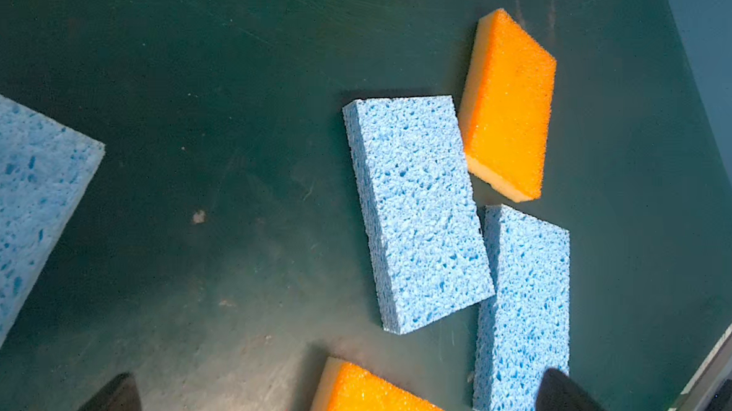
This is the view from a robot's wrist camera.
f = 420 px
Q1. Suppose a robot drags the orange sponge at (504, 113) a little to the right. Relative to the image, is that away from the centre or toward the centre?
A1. away from the centre

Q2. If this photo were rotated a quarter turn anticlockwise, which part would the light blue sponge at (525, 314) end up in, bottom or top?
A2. top

